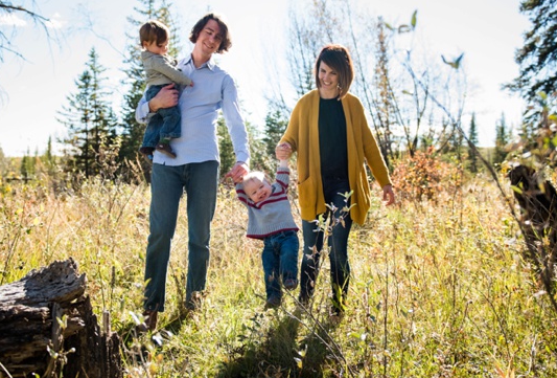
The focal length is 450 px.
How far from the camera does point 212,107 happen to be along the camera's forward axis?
2.98m

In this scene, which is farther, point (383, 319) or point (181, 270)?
point (181, 270)

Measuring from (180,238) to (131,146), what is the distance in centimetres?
1473

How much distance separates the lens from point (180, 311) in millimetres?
2991

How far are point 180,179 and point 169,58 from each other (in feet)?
2.86

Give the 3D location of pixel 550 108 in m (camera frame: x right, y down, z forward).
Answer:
(0.72, -0.21, 1.23)

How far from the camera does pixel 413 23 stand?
4.11ft

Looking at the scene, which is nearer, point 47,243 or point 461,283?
point 461,283

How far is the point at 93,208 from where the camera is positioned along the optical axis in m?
4.21

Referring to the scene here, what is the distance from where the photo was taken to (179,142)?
288 centimetres

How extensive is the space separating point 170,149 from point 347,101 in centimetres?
121

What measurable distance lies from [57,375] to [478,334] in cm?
204

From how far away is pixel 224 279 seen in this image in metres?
3.65

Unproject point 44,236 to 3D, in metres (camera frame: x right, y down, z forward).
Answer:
(-2.14, 0.43, 4.03)

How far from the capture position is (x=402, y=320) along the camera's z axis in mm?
2437

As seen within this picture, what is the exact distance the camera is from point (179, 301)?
120 inches

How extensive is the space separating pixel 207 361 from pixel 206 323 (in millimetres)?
419

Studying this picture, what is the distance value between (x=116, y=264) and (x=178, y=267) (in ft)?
1.72

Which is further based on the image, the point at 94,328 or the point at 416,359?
the point at 416,359

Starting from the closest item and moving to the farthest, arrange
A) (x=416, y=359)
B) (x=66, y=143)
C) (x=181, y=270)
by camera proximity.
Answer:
(x=416, y=359)
(x=181, y=270)
(x=66, y=143)

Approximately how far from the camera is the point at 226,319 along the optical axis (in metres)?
2.78

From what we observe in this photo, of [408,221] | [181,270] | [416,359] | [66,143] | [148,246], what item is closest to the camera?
[416,359]

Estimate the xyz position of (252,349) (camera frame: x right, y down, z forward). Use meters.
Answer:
(-0.14, 0.84, 2.34)
